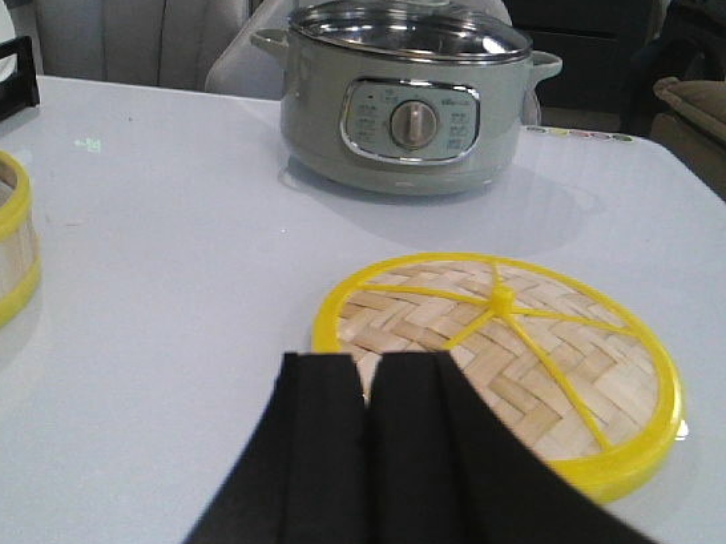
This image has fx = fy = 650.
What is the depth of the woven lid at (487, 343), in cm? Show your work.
Physical span ≈ 21.5 cm
Endpoints: (348, 278), (675, 432)
Apparent span = √((675 - 348)² + (432 - 278)²) = 361 px
Depth = focal length · physical span / apparent span = 650 · 21.5 / 361 = 38.7 cm
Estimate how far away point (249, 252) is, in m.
0.511
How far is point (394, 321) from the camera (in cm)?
39.1
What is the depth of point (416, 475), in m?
0.083
